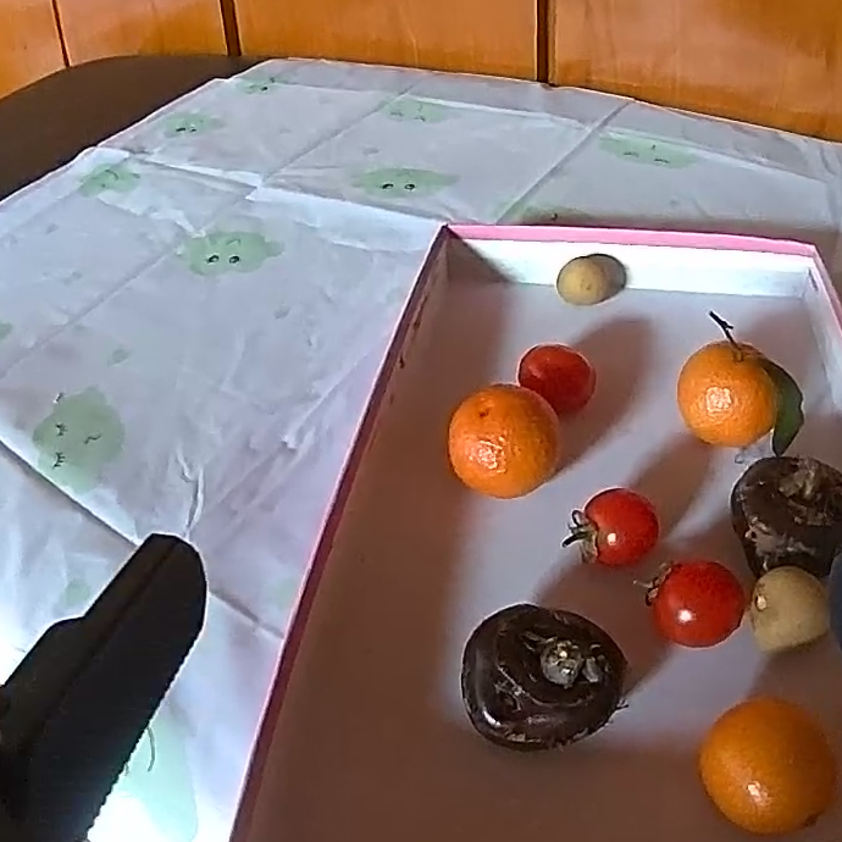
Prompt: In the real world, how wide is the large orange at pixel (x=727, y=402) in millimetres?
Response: The breadth of the large orange at pixel (x=727, y=402) is about 37mm.

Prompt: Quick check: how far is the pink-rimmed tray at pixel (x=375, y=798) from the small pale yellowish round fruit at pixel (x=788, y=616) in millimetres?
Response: The direct distance between the pink-rimmed tray at pixel (x=375, y=798) and the small pale yellowish round fruit at pixel (x=788, y=616) works out to 131mm.

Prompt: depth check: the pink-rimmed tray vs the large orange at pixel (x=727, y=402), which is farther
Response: Measured from the camera, the farther of the pink-rimmed tray and the large orange at pixel (x=727, y=402) is the large orange.

